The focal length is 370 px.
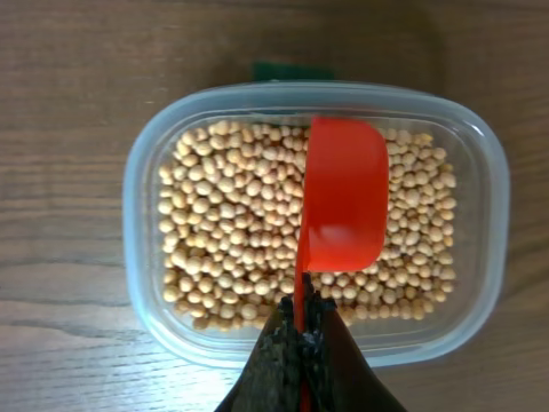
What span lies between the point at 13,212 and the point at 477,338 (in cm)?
29.9

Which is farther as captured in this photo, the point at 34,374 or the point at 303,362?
the point at 34,374

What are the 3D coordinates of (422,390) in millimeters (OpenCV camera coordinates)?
(101, 126, 246)

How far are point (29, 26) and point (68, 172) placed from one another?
0.260 feet

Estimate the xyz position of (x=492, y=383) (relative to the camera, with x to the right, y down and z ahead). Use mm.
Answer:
(151, 123, 248)

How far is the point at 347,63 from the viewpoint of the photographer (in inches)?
8.43

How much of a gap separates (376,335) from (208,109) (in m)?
0.125

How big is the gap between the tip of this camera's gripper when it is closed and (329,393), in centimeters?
3.8

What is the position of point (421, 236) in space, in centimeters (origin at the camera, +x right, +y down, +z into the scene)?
(7.4, 1.5, 18.3)

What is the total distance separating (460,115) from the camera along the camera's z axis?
5.85 inches

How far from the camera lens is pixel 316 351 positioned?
0.231 feet

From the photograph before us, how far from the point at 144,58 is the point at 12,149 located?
0.089 metres

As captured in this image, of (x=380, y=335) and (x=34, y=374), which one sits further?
(x=34, y=374)

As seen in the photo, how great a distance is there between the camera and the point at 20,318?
0.225m

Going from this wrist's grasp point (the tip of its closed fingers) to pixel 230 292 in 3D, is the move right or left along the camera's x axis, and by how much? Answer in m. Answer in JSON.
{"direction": "left", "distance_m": 0.025}

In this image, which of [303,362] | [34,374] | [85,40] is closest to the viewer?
[303,362]

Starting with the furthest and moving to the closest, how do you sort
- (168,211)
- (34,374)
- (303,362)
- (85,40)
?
(34,374)
(85,40)
(168,211)
(303,362)

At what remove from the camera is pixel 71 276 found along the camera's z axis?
223 mm

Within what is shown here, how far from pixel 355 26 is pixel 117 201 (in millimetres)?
171

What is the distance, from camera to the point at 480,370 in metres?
0.246

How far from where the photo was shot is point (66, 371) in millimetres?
231

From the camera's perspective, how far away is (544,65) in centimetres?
22.1

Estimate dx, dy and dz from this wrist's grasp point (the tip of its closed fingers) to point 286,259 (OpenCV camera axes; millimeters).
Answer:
(1, -9, 80)

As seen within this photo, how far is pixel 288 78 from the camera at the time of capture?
0.213m

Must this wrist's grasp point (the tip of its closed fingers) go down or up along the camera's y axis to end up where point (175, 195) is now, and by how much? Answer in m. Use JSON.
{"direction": "up", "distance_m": 0.039}

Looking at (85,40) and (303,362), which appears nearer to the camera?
(303,362)
